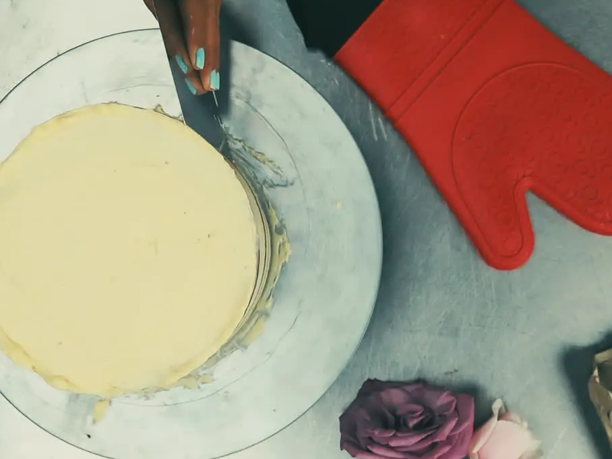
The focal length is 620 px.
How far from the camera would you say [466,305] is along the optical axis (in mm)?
519

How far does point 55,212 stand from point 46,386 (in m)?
0.16

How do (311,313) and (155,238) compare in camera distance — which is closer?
(155,238)

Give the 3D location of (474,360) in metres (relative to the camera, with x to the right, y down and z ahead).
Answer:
(0.14, 0.11, 0.52)

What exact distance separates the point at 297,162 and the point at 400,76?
142 millimetres

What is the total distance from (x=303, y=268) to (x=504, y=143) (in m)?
0.20

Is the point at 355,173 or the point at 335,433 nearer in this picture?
the point at 355,173

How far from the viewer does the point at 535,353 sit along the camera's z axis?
0.51m

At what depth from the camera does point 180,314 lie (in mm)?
330

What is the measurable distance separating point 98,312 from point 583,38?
0.45m

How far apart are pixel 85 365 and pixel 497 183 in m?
0.34

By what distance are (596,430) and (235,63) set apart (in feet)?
1.35

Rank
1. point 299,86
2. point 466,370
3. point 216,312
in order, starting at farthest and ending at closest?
point 466,370
point 299,86
point 216,312

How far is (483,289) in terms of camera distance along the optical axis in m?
0.52

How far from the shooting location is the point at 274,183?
1.40ft

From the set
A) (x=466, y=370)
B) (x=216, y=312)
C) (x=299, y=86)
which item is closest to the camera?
(x=216, y=312)

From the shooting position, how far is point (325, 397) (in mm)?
520

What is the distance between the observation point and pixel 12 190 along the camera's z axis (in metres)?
0.34

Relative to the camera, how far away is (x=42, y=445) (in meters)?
0.53

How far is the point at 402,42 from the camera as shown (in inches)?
20.0

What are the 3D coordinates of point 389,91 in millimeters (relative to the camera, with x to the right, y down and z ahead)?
(69, -114, 509)

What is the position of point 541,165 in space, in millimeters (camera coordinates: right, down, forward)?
(191, -52, 496)
